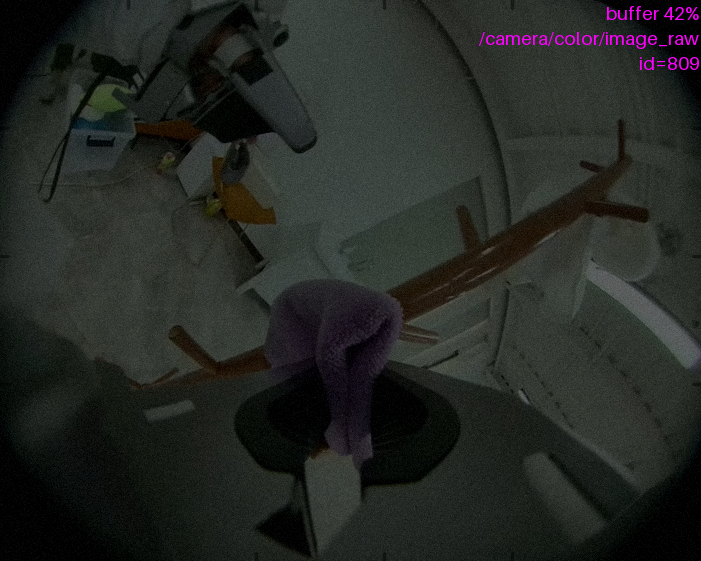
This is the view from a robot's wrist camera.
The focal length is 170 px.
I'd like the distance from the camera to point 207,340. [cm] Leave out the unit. 79
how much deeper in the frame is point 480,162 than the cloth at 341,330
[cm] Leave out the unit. 112
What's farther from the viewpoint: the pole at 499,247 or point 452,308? point 452,308
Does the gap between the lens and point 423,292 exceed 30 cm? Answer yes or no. no
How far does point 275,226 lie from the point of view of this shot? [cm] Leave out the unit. 140
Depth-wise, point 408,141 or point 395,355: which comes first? point 408,141
